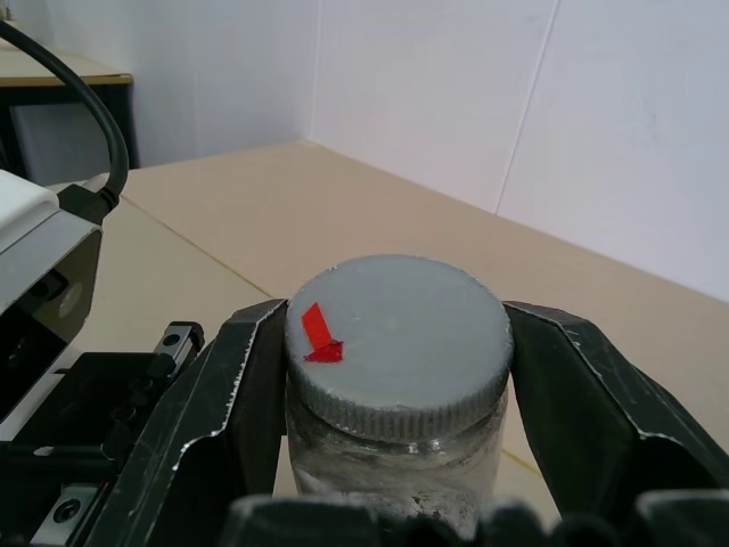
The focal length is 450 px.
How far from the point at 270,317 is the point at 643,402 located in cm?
6.0

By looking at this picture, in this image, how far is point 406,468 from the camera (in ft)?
0.264

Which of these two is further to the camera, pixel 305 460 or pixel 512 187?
pixel 512 187

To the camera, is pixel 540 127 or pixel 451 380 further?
pixel 540 127

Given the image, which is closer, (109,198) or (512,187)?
(109,198)

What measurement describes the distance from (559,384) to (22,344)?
0.122 metres

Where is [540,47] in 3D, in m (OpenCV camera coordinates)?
(0.240, -0.300, 0.594)

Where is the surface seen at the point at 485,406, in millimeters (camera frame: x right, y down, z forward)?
(22, 24, 80)

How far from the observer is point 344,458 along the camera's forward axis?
0.267 feet

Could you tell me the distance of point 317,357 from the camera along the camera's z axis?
82 millimetres

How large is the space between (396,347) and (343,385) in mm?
13

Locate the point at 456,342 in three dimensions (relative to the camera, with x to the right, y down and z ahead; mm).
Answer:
(18, 13, 85)

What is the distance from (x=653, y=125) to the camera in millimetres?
541

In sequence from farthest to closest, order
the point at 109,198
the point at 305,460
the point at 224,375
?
the point at 109,198 → the point at 305,460 → the point at 224,375

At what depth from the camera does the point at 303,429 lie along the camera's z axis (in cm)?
8.5

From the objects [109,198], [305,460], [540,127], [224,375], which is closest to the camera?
[224,375]

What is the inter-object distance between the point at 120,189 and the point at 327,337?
101mm

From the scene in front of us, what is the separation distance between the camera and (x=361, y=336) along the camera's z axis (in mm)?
86

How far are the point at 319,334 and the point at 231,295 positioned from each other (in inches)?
13.68

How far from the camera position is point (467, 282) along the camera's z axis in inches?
3.93

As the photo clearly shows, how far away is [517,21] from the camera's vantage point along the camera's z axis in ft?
1.973

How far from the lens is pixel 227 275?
44.6 cm
